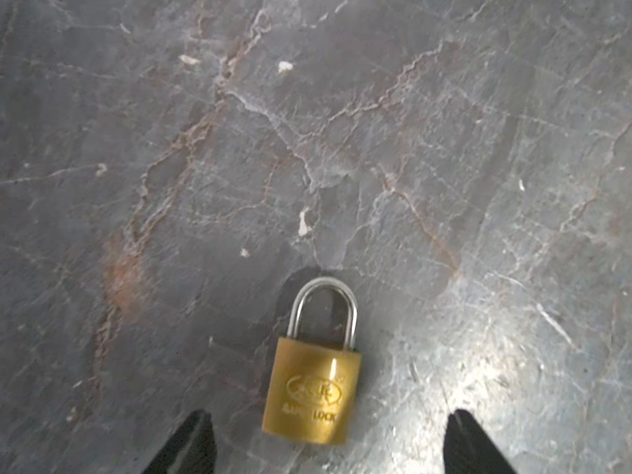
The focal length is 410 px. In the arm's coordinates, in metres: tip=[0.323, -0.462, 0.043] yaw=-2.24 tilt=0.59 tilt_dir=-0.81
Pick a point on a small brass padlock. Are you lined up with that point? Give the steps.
Small brass padlock: at (311, 388)
Going straight down, the gripper lands at: (317, 407)
Error right in the image: about -0.002 m
Error up in the image: about 0.005 m
Image right, in the arm's axes = (cos(yaw), sin(yaw)) = (cos(-2.24), sin(-2.24)) = (-0.620, -0.784)
Image up, in the arm's axes = (-sin(yaw), cos(yaw)) = (0.784, -0.620)
Move = error right * image right + error up * image up = -0.002 * (-0.620, -0.784) + 0.005 * (0.784, -0.620) = (0.005, -0.002) m
Goal = tip + move = (0.323, -0.462) + (0.005, -0.002) = (0.328, -0.464) m
Distance to move = sqrt(0.005^2 + (-0.002)^2) = 0.005 m
Lined up (within 0.02 m)? 0.005 < 0.02, so yes
